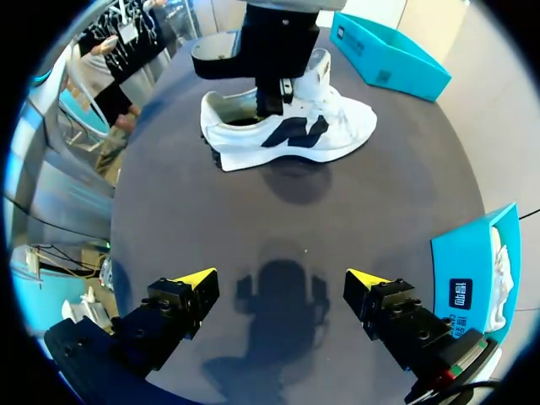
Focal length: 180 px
Check whether pixel (261, 159) lies at a greater depth than the white sneaker at (288, 135). True or false?
true
in the picture how much farther away pixel (399, 169) is than pixel (246, 267)
Looks like 4.3 cm.
Pixel (369, 321) is less than 5 cm from camera, true? True or false?
false
How far do you reckon pixel (369, 321) is from the white sneaker at (288, 135)?
About 22.3 cm, straight-line.
Need depth of pixel (304, 240) from the camera.
24.9 cm from the camera.
Less than 10 cm from the camera: is that where pixel (396, 74) is? True or false?
false
Estimate the real-world distance between pixel (246, 267) and pixel (396, 74).
Looks like 56.4 cm.
